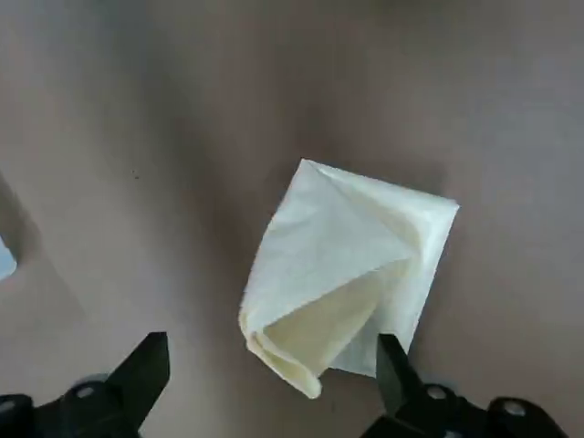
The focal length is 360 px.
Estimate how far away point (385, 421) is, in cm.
8.0
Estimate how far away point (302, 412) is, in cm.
48.2
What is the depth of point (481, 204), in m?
0.458
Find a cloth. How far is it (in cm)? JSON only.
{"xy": [351, 245], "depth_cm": 38.4}
